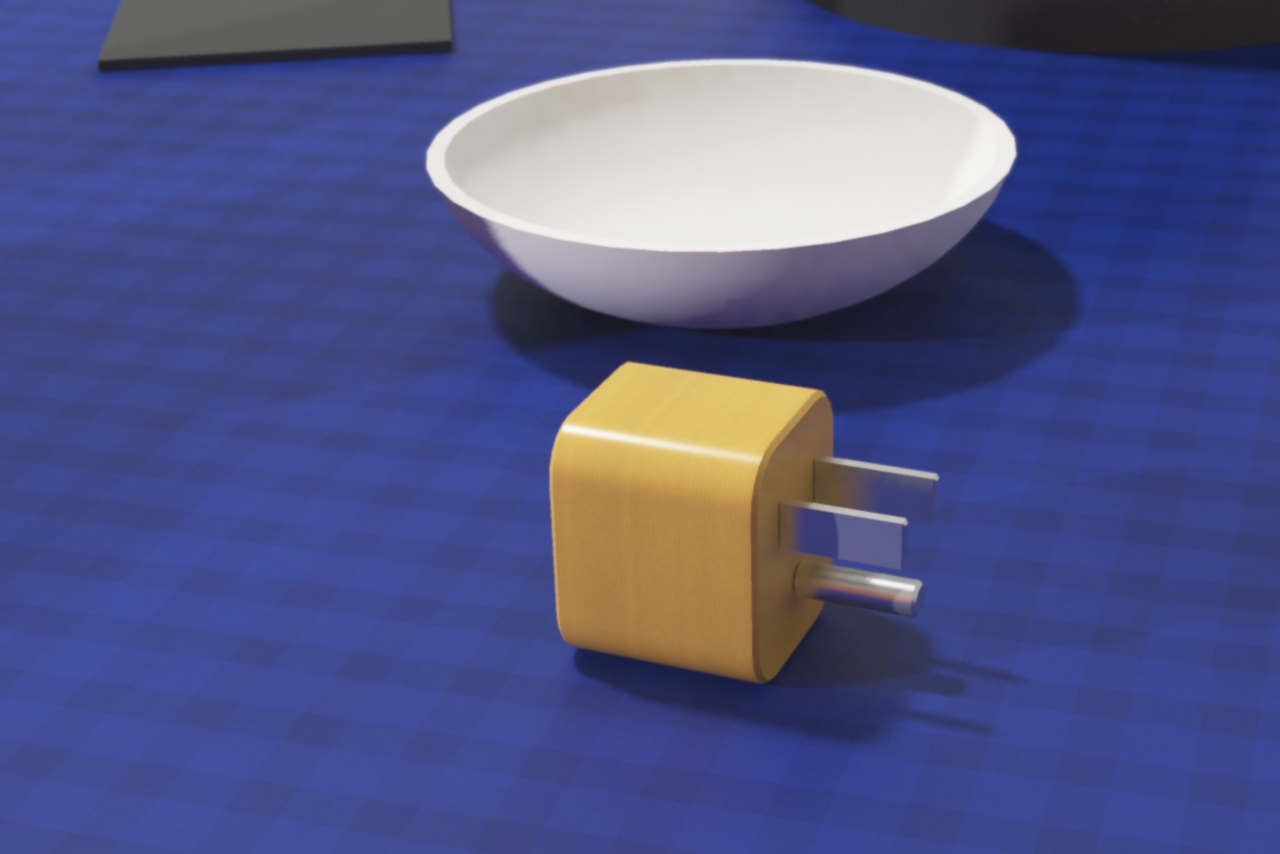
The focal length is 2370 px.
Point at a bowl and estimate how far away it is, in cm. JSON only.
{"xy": [721, 186], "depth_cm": 45.0}
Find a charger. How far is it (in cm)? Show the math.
Location: (719, 522)
Edges: (551, 501), (906, 554)
Size in the image = sqrt((906 - 551)^2 + (554 - 501)^2) = 359 px
Real size: about 4.4 cm
Distance from the camera = focal length * real size / size in the image = 2370 * 4.4 / 359 = 29.0 cm
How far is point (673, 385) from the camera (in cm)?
30.2
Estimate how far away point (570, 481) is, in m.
0.292
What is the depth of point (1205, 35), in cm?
53.8
